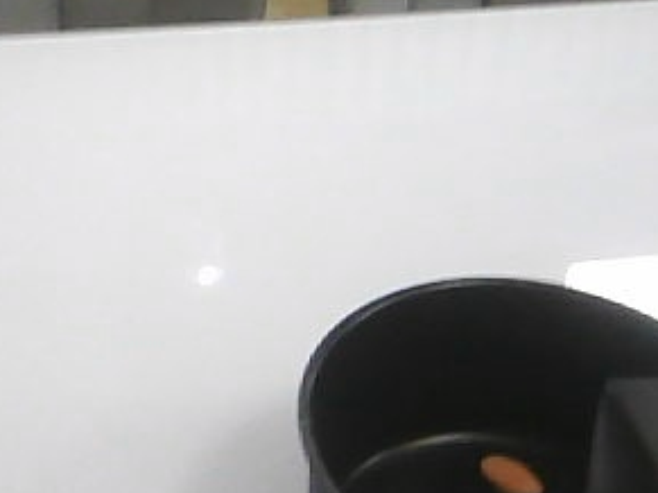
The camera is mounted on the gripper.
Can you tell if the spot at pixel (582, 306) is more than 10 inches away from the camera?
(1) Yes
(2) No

1

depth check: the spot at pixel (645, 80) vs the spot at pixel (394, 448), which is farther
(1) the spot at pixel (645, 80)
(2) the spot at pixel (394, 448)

1

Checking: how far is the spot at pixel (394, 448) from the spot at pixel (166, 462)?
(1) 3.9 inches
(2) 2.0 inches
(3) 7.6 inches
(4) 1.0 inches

1

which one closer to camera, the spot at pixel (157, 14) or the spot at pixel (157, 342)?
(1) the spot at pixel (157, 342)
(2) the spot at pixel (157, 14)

1

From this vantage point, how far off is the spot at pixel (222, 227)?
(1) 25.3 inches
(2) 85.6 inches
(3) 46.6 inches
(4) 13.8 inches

1

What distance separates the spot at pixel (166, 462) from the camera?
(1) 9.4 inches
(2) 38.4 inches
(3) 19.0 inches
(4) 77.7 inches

3

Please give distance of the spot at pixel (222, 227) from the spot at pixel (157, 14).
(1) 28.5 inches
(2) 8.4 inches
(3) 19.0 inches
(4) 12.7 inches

1

